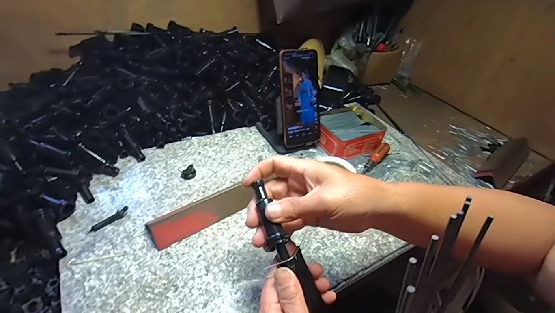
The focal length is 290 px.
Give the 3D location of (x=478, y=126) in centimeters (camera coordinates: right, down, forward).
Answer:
(54.4, -8.2, 78.9)

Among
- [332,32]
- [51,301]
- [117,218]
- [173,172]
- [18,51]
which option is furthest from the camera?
[332,32]

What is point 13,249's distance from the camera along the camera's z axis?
37.1 cm

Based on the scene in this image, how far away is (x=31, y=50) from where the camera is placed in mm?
561

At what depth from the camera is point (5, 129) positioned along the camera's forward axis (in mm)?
417

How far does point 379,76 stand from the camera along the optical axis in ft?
3.070

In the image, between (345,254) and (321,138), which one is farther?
(321,138)

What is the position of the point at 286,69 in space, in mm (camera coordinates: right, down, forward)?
(16, -149, 504)

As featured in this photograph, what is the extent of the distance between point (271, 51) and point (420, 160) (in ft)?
1.450

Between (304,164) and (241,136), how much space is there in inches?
12.52

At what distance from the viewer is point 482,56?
78.4cm

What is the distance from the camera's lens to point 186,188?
1.498 ft

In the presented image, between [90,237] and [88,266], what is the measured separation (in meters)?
0.043

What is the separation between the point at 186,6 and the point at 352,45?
452mm

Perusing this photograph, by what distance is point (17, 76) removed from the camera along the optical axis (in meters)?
0.570

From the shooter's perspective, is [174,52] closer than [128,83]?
No

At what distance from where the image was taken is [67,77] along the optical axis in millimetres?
555

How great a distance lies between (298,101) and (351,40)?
0.418m

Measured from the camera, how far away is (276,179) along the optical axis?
30.5cm

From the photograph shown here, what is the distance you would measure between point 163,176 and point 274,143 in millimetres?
208

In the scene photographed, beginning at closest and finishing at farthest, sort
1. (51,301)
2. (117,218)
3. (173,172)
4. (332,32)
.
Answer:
1. (51,301)
2. (117,218)
3. (173,172)
4. (332,32)

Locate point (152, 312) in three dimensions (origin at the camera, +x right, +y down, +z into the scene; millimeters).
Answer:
(-134, 167, 314)

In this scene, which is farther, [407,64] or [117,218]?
[407,64]
